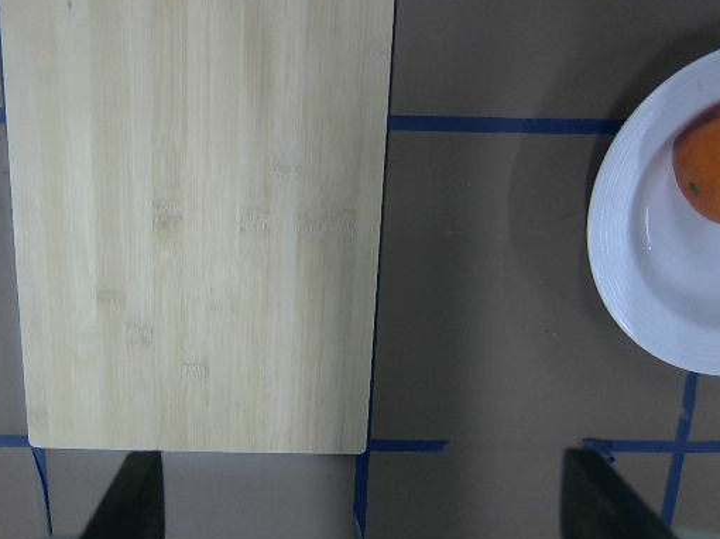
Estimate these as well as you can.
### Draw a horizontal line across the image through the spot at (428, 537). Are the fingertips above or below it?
Above.

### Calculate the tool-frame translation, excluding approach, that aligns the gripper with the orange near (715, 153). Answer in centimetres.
Right 22.9 cm, then up 7.9 cm.

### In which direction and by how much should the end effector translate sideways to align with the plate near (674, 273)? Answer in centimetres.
Right 23.7 cm.

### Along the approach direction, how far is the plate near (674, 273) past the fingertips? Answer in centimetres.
29.0 cm.

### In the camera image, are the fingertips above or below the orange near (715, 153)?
Below.

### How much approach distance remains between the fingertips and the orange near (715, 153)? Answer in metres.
0.241 m.

